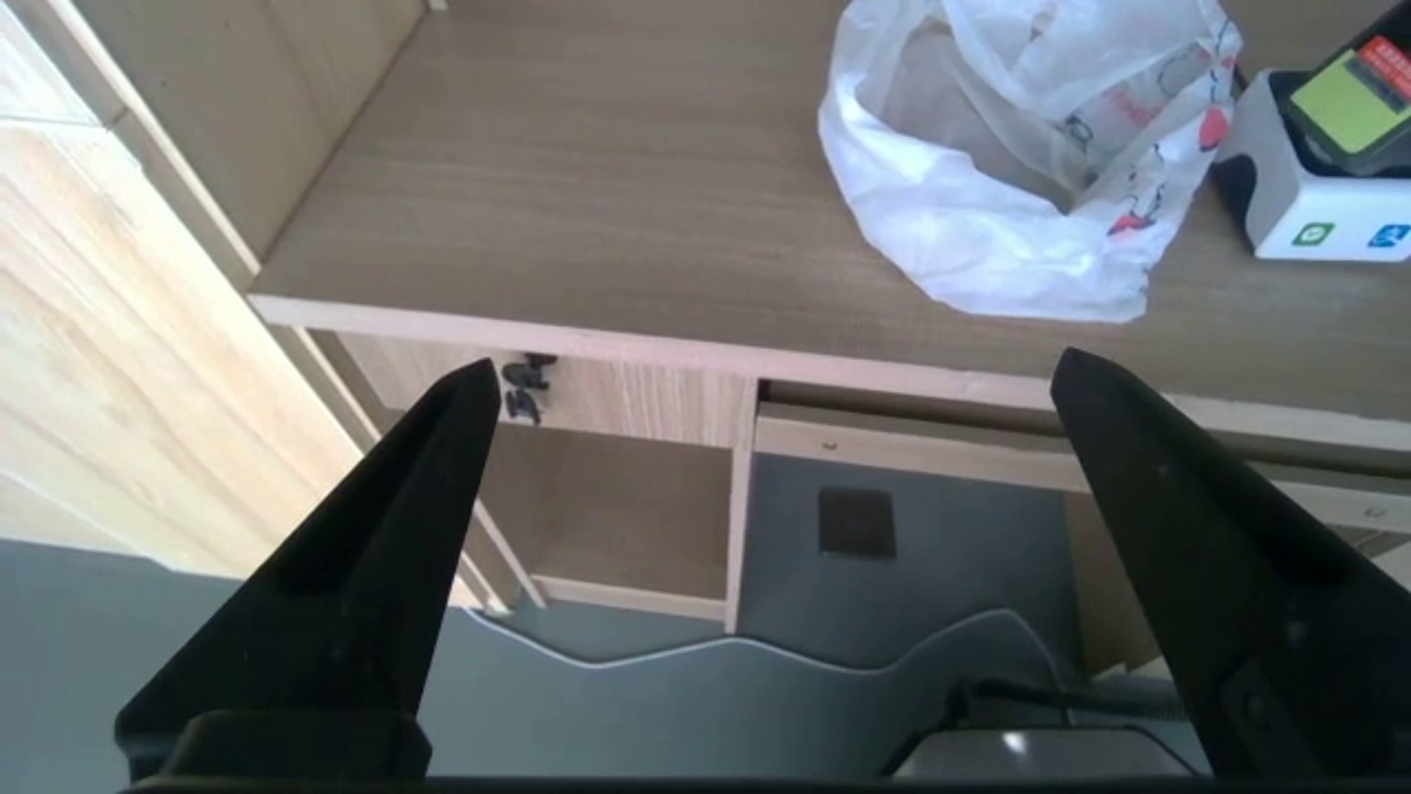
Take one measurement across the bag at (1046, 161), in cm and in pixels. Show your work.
Actual size ≈ 23.8 cm
Edges: (830, 161), (1211, 161)
Apparent size = 1211 - 830 = 381 px
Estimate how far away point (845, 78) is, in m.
0.41
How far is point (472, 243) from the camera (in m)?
0.46
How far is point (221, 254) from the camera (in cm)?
42.7
